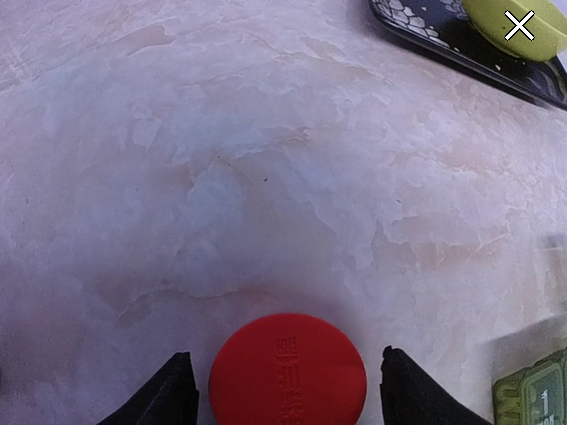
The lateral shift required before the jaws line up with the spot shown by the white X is 16.2cm to the right.
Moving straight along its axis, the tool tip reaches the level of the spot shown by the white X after 12.6cm.
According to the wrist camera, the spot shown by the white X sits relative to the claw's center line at 14.0cm up.
